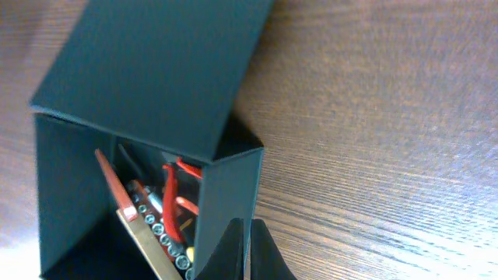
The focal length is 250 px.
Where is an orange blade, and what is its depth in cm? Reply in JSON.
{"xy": [118, 190], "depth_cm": 23.8}
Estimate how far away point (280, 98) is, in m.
0.206
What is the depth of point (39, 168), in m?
0.239
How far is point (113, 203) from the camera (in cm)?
31.5
